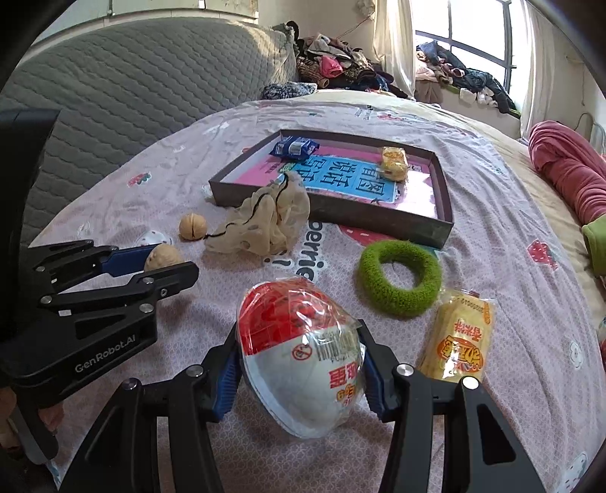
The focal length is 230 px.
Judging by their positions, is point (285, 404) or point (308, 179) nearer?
point (285, 404)

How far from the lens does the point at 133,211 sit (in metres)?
0.286

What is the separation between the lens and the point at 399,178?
30.3 cm

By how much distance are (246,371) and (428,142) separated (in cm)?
55.9

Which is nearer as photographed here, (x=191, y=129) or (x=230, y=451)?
(x=230, y=451)

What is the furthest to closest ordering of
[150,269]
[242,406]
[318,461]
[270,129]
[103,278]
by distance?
[270,129] → [103,278] → [150,269] → [242,406] → [318,461]

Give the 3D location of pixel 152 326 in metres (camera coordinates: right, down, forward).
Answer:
(-0.068, 0.028, 0.088)

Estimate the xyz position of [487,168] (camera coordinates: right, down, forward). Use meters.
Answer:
(0.422, -0.220, 0.366)

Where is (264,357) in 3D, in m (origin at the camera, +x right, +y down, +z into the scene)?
(-0.013, 0.032, 0.077)

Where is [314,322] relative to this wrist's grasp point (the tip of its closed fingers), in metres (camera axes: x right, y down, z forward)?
(0.004, -0.016, -0.048)

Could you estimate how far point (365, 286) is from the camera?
0.556 ft

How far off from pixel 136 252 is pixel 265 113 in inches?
26.86

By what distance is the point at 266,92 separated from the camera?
1.016 meters

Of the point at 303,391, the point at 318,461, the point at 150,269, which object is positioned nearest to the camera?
the point at 303,391

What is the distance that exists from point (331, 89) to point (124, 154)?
4.697 feet

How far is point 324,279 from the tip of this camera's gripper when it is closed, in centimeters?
7.1

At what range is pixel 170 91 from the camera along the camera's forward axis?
56.2 cm

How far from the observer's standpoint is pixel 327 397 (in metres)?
0.072

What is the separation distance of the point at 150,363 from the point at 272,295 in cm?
12.6

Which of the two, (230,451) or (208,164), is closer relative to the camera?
(230,451)

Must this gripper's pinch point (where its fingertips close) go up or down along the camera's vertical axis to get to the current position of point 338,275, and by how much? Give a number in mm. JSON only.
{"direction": "up", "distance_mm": 28}

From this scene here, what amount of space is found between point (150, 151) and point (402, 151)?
0.586 metres

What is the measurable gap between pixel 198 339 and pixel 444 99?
9.590ft

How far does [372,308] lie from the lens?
16.6 centimetres

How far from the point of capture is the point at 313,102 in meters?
0.722

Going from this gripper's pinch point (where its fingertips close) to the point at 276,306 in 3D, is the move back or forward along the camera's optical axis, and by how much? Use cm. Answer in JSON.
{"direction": "back", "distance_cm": 4.4}

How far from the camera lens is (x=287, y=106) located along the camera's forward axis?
0.715m
